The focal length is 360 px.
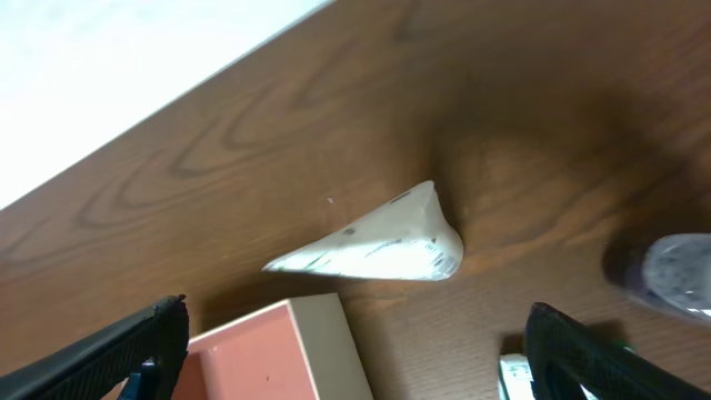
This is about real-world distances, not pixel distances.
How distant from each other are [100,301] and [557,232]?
560 millimetres

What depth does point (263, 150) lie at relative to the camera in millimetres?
426

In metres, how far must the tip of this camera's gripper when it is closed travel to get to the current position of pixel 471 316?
0.243

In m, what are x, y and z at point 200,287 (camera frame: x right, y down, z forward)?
(-0.180, 0.105, 0.426)

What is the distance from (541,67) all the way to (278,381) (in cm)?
39.1

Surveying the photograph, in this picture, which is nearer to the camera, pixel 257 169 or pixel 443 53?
pixel 443 53

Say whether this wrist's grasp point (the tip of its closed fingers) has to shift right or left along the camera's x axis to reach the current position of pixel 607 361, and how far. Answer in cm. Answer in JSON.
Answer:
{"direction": "right", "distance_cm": 4.7}

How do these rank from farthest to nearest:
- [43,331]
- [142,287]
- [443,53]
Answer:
[43,331] > [142,287] > [443,53]

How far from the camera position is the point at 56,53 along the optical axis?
380mm

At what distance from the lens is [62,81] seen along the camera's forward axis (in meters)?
0.416

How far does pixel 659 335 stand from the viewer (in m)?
0.255

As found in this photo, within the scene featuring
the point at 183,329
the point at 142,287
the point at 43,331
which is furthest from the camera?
the point at 43,331

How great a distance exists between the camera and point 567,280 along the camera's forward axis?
0.929 feet

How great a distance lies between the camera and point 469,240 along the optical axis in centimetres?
31.8

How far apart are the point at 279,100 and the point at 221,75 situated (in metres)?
0.108

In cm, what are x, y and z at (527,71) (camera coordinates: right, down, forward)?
(15.8, -11.5, 32.4)

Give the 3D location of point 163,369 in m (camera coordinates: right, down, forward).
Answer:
(-0.045, 0.041, 0.085)

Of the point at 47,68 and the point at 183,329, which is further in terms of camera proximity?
the point at 47,68

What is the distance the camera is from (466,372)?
0.299 meters

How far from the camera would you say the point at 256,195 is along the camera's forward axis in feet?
1.372

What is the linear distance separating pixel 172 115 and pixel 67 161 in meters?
0.217

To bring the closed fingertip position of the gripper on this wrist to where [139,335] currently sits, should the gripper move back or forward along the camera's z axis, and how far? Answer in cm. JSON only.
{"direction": "back", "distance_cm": 1.8}

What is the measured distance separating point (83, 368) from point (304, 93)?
0.385m

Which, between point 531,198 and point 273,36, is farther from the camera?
point 273,36

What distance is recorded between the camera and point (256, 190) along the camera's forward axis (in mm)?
419

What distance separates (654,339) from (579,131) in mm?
165

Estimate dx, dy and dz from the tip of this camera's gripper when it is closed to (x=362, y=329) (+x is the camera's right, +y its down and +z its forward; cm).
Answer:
(1.0, 8.9, 24.5)
